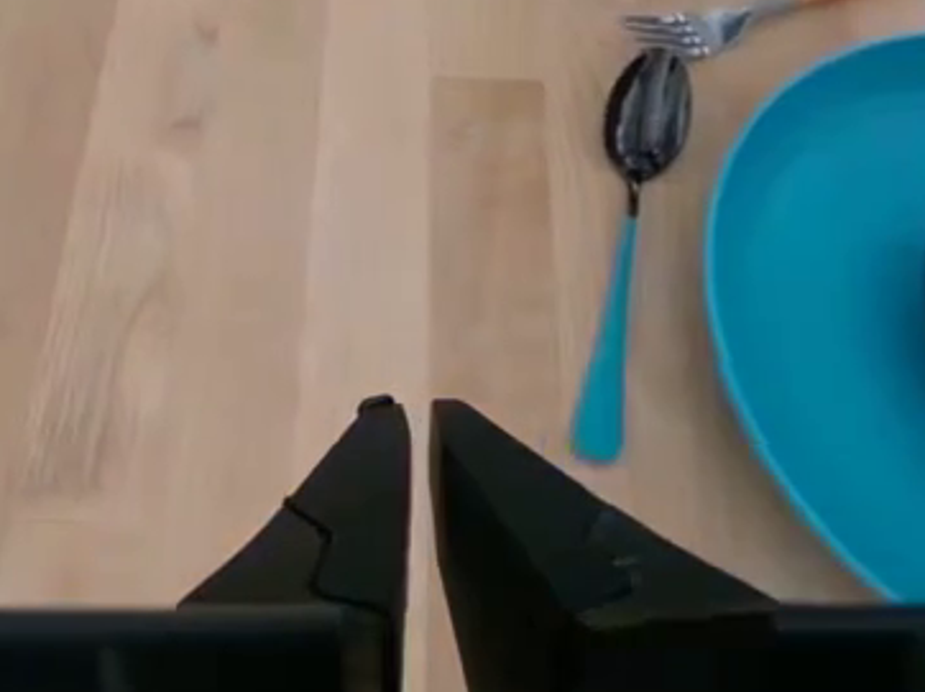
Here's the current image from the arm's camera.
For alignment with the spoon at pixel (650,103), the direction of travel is right.
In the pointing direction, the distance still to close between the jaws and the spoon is 9.4 inches.
